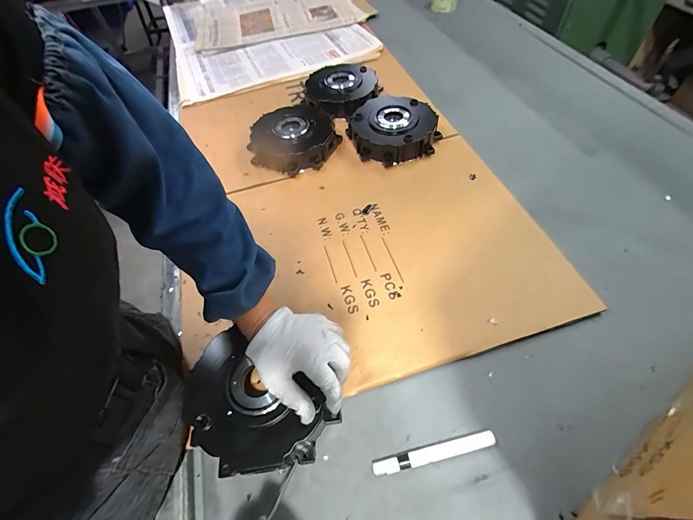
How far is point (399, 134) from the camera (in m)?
0.66
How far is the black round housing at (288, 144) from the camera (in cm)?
67.7
